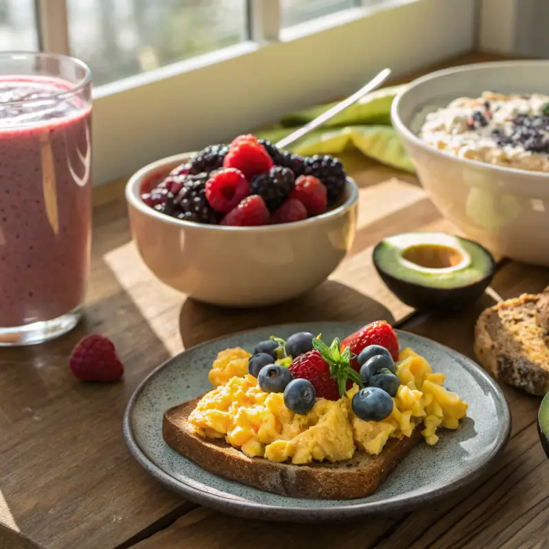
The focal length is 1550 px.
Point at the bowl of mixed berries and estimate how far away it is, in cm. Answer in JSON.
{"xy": [242, 221], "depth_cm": 96.1}
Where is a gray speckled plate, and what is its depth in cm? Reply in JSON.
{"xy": [389, 494], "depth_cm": 80.1}
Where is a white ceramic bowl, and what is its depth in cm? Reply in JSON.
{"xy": [239, 248], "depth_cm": 96.2}
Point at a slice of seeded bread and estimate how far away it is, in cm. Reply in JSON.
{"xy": [285, 473], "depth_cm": 80.0}
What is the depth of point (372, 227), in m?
1.174
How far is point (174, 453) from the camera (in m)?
0.836
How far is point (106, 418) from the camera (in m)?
0.897
